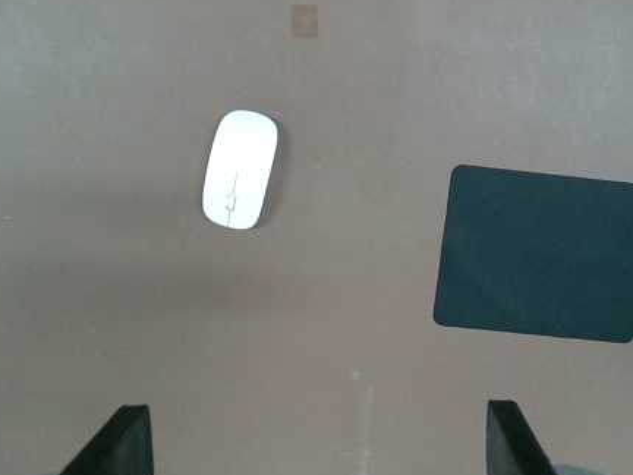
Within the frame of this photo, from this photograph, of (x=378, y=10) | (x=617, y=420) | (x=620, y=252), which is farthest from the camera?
(x=617, y=420)

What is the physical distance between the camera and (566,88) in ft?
1.687

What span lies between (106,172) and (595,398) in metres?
0.542

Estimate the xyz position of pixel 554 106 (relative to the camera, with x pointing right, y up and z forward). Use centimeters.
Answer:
(22.7, 12.5, 51.8)

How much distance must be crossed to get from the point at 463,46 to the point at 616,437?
0.432 metres

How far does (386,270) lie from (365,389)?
0.415ft

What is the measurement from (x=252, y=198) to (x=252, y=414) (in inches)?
8.95

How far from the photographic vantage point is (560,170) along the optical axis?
531mm

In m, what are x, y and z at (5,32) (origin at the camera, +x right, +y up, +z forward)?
(-0.291, 0.192, 0.538)

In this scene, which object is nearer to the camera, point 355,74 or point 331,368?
point 355,74

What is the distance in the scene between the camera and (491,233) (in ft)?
1.797

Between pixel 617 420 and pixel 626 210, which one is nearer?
pixel 626 210

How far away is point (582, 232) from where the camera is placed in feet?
1.777

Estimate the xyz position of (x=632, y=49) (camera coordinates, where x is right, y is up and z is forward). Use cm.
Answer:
(29.7, 17.7, 50.2)

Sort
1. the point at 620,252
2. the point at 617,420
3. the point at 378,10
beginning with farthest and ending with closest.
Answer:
the point at 617,420 → the point at 620,252 → the point at 378,10

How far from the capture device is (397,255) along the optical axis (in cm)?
55.8

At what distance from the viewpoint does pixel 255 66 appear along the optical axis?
1.737 ft

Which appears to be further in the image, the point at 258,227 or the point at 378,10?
the point at 258,227

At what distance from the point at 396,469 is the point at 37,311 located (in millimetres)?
401

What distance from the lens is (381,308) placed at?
1.872ft

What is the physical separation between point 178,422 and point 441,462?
0.277 m

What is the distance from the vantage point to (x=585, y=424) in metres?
0.583

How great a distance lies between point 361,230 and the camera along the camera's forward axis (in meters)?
0.556
